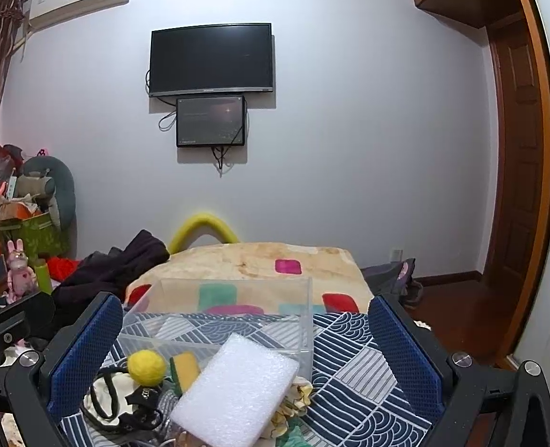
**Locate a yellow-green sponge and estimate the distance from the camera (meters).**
column 185, row 369, 0.3m

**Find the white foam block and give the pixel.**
column 235, row 395

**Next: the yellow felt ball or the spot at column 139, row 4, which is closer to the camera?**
The yellow felt ball.

